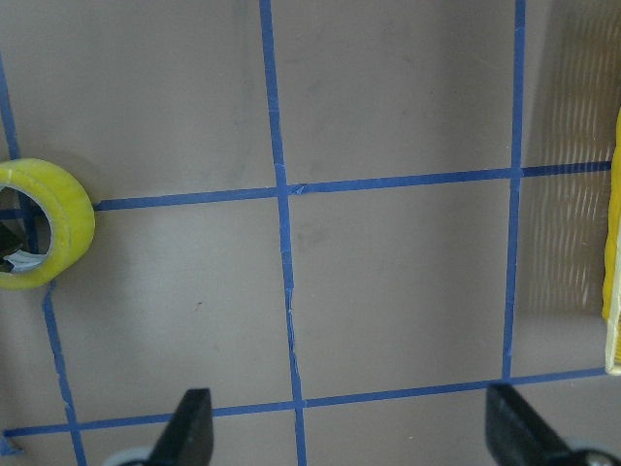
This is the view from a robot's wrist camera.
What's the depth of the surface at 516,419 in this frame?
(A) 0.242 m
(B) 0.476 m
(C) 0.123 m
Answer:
(C) 0.123 m
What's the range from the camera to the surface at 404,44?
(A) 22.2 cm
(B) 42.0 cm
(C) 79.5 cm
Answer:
(B) 42.0 cm
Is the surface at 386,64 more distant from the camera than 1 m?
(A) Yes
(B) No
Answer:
(B) No
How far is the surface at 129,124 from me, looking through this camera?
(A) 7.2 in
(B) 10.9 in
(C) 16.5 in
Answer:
(C) 16.5 in
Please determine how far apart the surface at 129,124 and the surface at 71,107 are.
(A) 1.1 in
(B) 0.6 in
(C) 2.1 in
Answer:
(C) 2.1 in
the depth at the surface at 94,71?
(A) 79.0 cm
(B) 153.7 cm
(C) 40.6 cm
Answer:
(C) 40.6 cm
